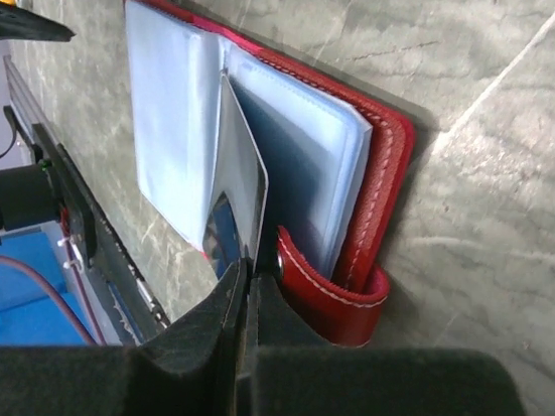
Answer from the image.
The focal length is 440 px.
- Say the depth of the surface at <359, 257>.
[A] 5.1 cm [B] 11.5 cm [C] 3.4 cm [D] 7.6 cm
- [B] 11.5 cm
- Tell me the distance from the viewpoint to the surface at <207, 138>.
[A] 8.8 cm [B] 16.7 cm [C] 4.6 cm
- [B] 16.7 cm
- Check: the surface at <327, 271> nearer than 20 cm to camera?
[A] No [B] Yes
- [B] Yes
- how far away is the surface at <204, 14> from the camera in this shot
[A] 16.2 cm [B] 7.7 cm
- [A] 16.2 cm
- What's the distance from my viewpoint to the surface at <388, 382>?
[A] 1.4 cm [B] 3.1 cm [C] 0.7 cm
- [B] 3.1 cm
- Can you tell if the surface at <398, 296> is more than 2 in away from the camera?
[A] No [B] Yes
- [B] Yes
